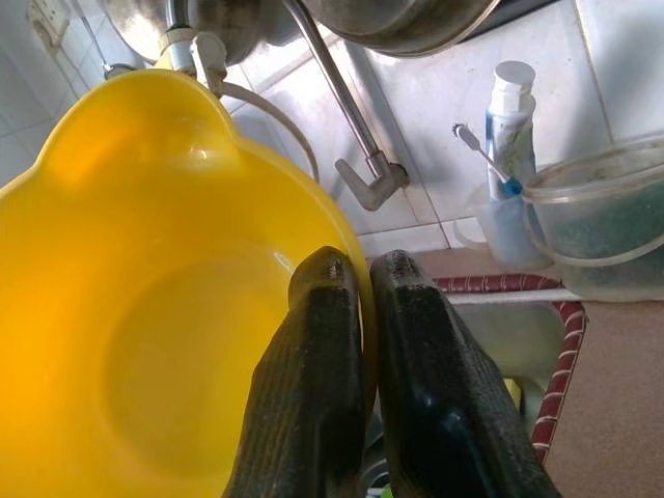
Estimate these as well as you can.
camera range to the spot at pixel (363,157)	52 centimeters
the spot at pixel (236,312) depth value	14 centimeters
the spot at pixel (642,464) distance from viewpoint	21 centimeters
